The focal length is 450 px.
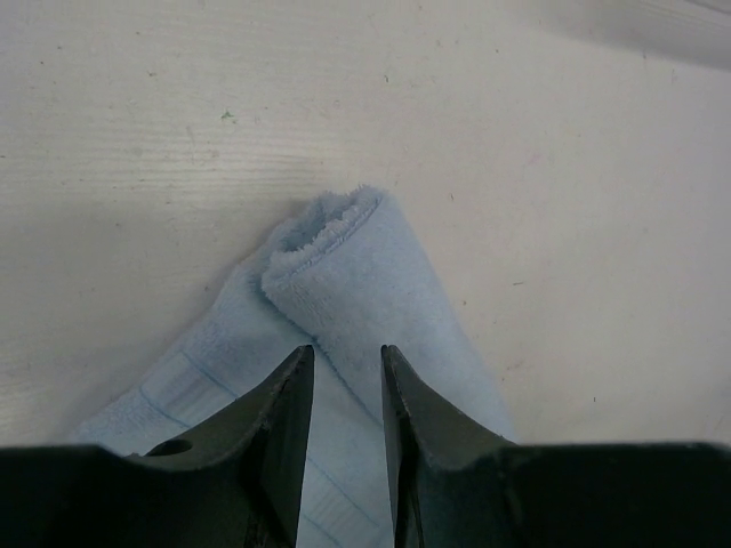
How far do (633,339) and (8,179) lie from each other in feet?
1.408

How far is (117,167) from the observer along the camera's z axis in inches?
7.01

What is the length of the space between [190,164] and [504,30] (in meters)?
0.201

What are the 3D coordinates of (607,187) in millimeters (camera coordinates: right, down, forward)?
(177, -68, 334)

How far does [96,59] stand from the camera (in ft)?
0.557

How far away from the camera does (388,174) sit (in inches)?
9.43

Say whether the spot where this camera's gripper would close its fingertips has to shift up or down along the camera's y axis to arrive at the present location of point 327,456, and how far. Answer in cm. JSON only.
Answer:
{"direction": "down", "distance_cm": 6.9}

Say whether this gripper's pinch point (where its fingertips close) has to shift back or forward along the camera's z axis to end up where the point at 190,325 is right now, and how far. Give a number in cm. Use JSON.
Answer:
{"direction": "forward", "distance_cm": 5.2}

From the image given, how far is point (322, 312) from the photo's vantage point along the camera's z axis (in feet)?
0.660

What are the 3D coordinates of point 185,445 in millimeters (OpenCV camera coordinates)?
(-30, 27, 71)

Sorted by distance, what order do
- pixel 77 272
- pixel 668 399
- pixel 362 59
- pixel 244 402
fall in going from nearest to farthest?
pixel 244 402, pixel 77 272, pixel 362 59, pixel 668 399

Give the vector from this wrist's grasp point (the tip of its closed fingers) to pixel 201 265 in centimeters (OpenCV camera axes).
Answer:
(-6.9, -3.0, 5.1)

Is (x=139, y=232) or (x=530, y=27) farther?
(x=530, y=27)

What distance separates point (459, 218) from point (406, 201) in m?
0.040

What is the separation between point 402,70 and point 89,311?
0.189 m

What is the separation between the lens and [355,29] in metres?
0.219

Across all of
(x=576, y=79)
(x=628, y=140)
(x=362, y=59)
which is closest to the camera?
(x=362, y=59)

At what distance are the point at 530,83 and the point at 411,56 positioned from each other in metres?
0.091

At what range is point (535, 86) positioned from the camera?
0.284 m

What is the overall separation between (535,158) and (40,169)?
0.267 metres

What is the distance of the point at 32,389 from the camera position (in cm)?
17.4

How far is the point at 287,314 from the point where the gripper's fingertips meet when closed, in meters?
0.063

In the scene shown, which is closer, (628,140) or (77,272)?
(77,272)

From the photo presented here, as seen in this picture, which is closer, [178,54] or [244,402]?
[244,402]

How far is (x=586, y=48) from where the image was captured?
302 millimetres

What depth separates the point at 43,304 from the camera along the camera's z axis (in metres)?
0.172

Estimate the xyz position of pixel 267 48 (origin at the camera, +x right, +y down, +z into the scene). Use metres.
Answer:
(-0.048, -0.104, 0.200)
